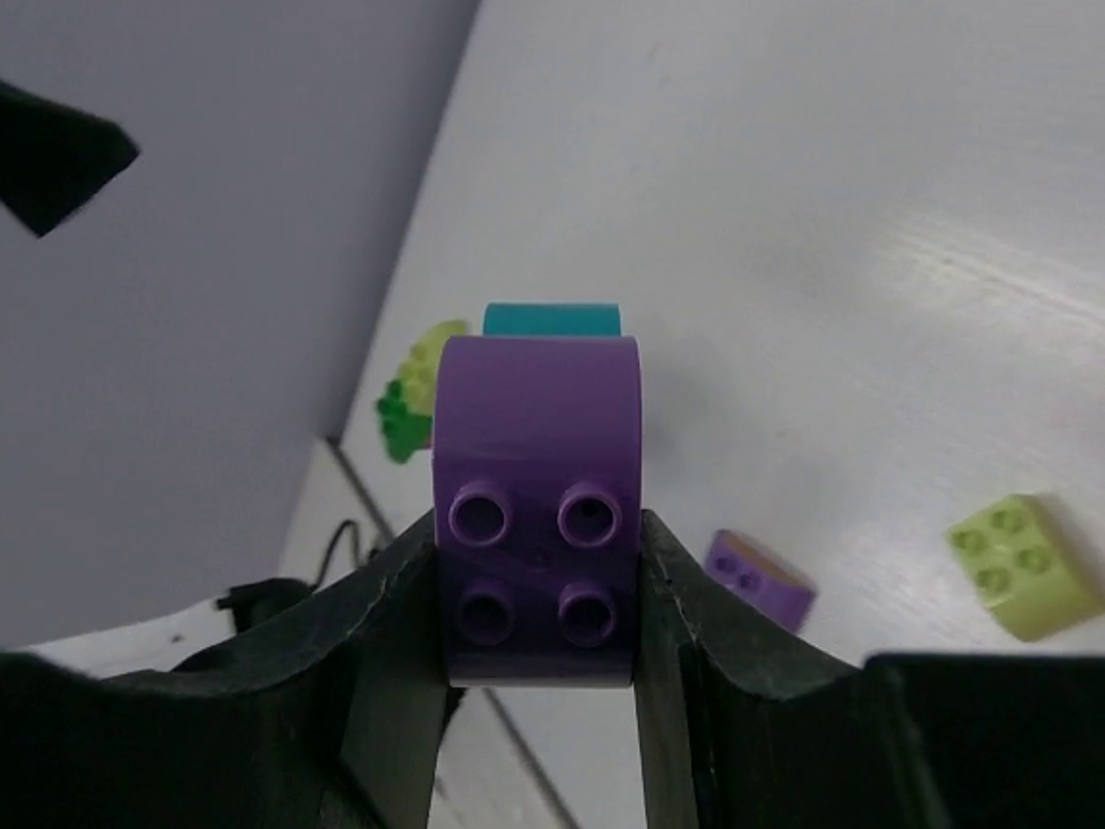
When the yellow-green brick located at <1031, 584> is dragged toward the photo's centre, which side of it trails, right or left?
Answer: Right.
For a viewer looking at a mirror reflection of this photo, which item sits on the left-hand side, the yellow-green brick located at <1031, 584> or the purple brick located at <539, 416>?
Answer: The yellow-green brick.
Comparing closeness to the camera, which of these claims is a mistake: the yellow-green brick located at <1031, 584> is nearer or the purple brick located at <539, 416> is nearer?
Answer: The yellow-green brick is nearer.
